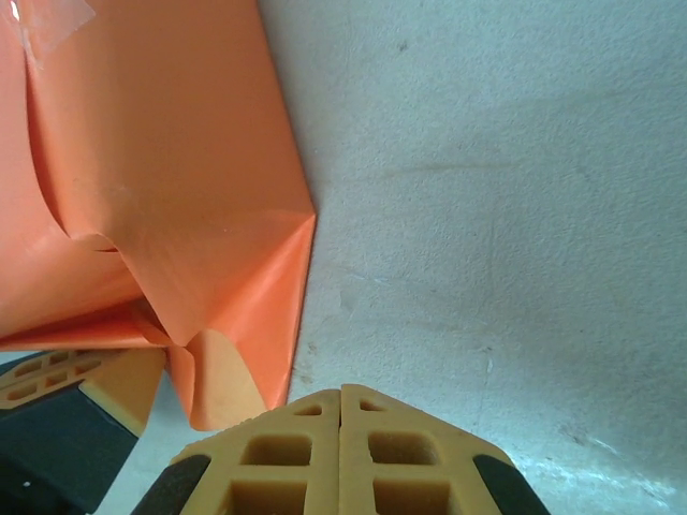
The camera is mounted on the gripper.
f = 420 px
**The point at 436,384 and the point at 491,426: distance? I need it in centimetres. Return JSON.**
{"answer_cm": 1.8}

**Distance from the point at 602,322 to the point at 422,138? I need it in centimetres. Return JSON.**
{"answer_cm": 6.4}

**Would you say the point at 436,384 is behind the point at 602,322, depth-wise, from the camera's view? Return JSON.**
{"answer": true}

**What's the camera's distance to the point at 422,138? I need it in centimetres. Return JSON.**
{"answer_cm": 11.7}

